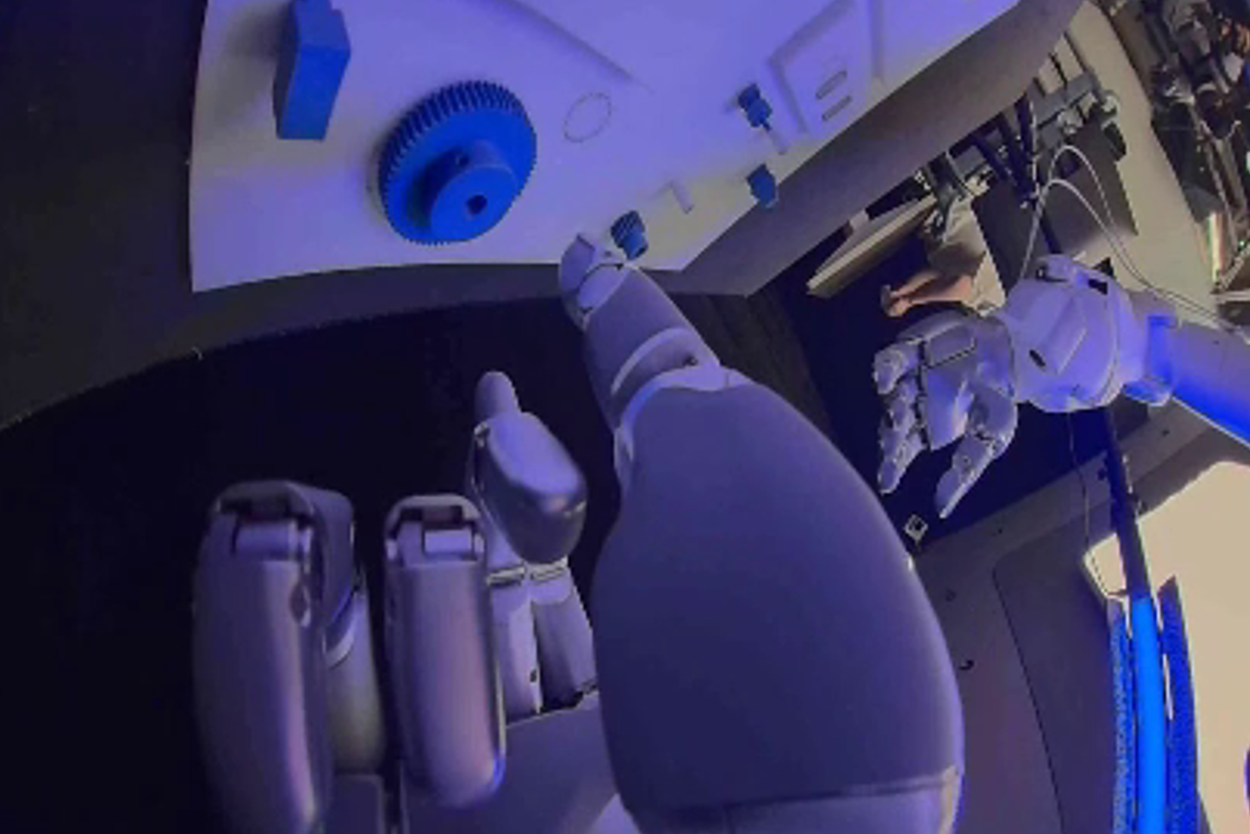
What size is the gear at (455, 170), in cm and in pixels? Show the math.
Actual span ≈ 4.7 cm
Edges: (455, 85), (455, 243)
Span in the image = 243 - 85 = 158 px
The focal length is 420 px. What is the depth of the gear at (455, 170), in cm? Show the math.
Distance = focal length · actual span / span in the image = 420 · 4.7 / 158 = 12.5 cm
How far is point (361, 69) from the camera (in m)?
0.086
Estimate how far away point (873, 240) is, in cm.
132.2
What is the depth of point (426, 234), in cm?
14.1
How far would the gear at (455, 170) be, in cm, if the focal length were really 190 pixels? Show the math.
Distance = focal length · actual span / span in the image = 190 · 4.7 / 158 = 5.7 cm
